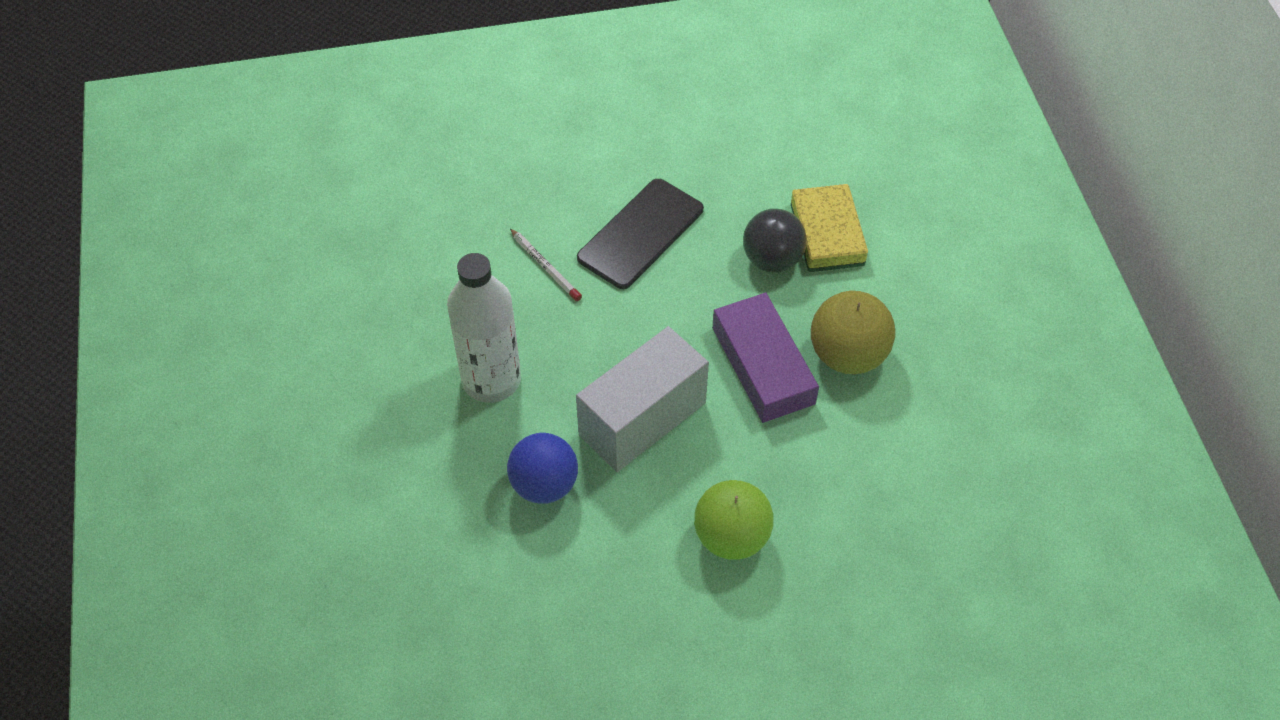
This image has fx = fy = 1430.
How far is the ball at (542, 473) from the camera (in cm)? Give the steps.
Physical size ≈ 6.5 cm
Edges: (542, 433), (542, 503)
Size in the image = 503 − 433 = 70 px
Depth = focal length × physical size ÷ size in the image = 1430 × 6.5 ÷ 70 = 132.8 cm
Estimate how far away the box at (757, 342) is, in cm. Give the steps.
Physical size ≈ 12.9 cm
Edges: (736, 302), (794, 411)
Size in the image = √((794 − 736)² + (411 − 302)²) = 123 px
Depth = focal length × physical size ÷ size in the image = 1430 × 12.9 ÷ 123 = 150.0 cm
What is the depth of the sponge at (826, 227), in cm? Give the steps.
Physical size ≈ 5.9 cm
Edges: (806, 233), (858, 220)
Size in the image = √((858 − 806)² + (233 − 220)²) = 54 px
Depth = focal length × physical size ÷ size in the image = 1430 × 5.9 ÷ 54 = 156.2 cm
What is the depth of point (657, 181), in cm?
157.1
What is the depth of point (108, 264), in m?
1.517
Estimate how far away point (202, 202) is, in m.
1.565
